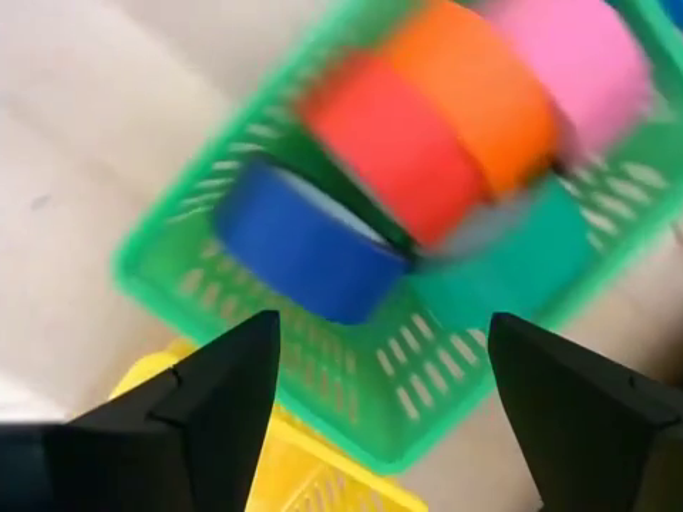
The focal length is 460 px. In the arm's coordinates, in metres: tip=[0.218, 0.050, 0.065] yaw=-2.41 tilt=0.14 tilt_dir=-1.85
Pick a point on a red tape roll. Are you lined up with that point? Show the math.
Red tape roll: pixel (387, 137)
Spot straight below the gripper: (366, 280)
Error right in the image ≈ 0.005 m
Error up in the image ≈ 0.044 m
Image right, in the arm's axes = (cos(yaw), sin(yaw)) = (cos(-2.41), sin(-2.41)) = (-0.744, -0.668)
Image up, in the arm's axes = (-sin(yaw), cos(yaw)) = (0.668, -0.744)
Move = error right × image right + error up × image up = 0.005 × (-0.744, -0.668) + 0.044 × (0.668, -0.744) = (0.026, -0.036) m
Goal = tip + move = (0.218, 0.050) + (0.026, -0.036) = (0.244, 0.014) m
Distance to move = √(0.026² + (-0.036)²) = 0.044 m
Lined up (within 0.02 m)? 0.044 ≥ 0.02, so no
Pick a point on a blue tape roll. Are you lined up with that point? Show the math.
Blue tape roll: pixel (306, 246)
Spot straight below the gripper: (366, 280)
Error right in the image ≈ -0.018 m
Error up in the image ≈ 0.012 m
Image right, in the arm's axes = (cos(yaw), sin(yaw)) = (cos(-2.41), sin(-2.41)) = (-0.744, -0.668)
Image up, in the arm's axes = (-sin(yaw), cos(yaw)) = (0.668, -0.744)
Move = error right × image right + error up × image up = -0.018 × (-0.744, -0.668) + 0.012 × (0.668, -0.744) = (0.021, 0.003) m
Goal = tip + move = (0.218, 0.050) + (0.021, 0.003) = (0.239, 0.053) m
Distance to move = √(0.021² + 0.003²) = 0.021 m
Lined up (within 0.02 m)? 0.021 ≥ 0.02, so no
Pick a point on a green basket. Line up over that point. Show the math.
Green basket: pixel (384, 379)
Spot straight below the gripper: (366, 280)
Error right in the image ≈ 0.010 m
Error up in the image ≈ -0.047 m
Image right, in the arm's axes = (cos(yaw), sin(yaw)) = (cos(-2.41), sin(-2.41)) = (-0.744, -0.668)
Image up, in the arm's axes = (-sin(yaw), cos(yaw)) = (0.668, -0.744)
Move = error right × image right + error up × image up = 0.010 × (-0.744, -0.668) + (-0.047) × (0.668, -0.744) = (-0.039, 0.028) m
Goal = tip + move = (0.218, 0.050) + (-0.039, 0.028) = (0.179, 0.078) m
Distance to move = √((-0.039)² + 0.028²) = 0.048 m
Lined up to begin with (within 0.02 m)? 0.048 ≥ 0.02, so no
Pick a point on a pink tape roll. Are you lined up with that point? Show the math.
Pink tape roll: pixel (568, 34)
Spot straight below the gripper: (366, 280)
Error right in the image ≈ 0.054 m
Error up in the image ≈ 0.071 m
Image right, in the arm's axes = (cos(yaw), sin(yaw)) = (cos(-2.41), sin(-2.41)) = (-0.744, -0.668)
Image up, in the arm's axes = (-sin(yaw), cos(yaw)) = (0.668, -0.744)
Move = error right × image right + error up × image up = 0.054 × (-0.744, -0.668) + 0.071 × (0.668, -0.744) = (0.007, -0.089) m
Goal = tip + move = (0.218, 0.050) + (0.007, -0.089) = (0.225, -0.039) m
Distance to move = √(0.007² + (-0.089)²) = 0.089 m
Lined up (within 0.02 m)? 0.089 ≥ 0.02, so no
